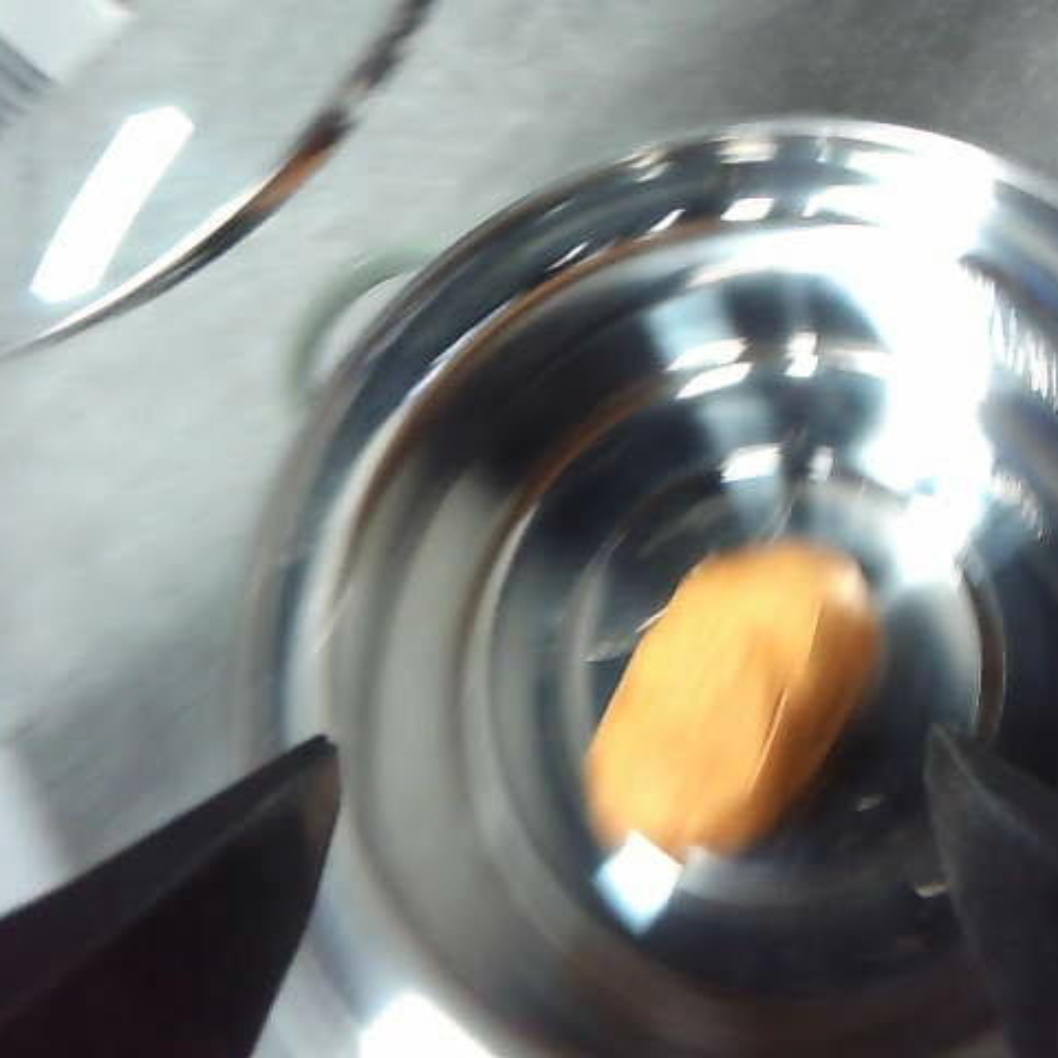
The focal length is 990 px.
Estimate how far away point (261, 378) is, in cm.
45.1
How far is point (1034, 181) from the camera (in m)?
0.213
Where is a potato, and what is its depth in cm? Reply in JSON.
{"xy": [737, 697], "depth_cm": 24.0}
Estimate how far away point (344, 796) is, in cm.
25.1
